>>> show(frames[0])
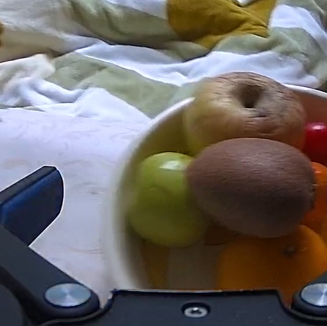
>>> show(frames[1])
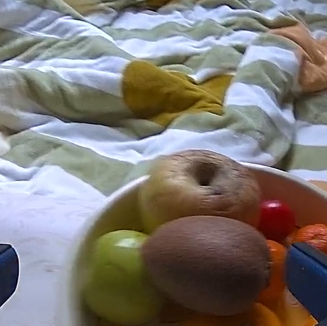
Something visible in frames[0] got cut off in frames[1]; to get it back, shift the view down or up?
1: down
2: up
1
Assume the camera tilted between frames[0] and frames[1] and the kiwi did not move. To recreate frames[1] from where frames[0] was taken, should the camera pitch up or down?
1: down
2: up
2
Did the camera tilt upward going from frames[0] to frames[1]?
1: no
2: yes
2
